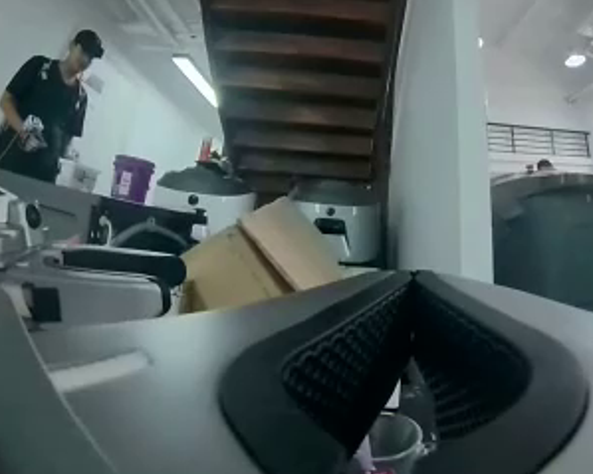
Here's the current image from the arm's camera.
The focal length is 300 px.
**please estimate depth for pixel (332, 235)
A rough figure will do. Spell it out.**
one hundred fifty-two centimetres

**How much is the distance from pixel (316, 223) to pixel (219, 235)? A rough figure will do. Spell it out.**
one hundred one centimetres

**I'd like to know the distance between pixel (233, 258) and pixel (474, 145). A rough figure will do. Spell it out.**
sixty-eight centimetres

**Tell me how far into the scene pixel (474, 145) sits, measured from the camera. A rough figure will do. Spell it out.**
seventy-two centimetres

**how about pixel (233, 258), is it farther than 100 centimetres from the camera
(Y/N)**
N

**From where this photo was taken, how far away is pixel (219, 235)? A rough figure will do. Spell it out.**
fifty-eight centimetres

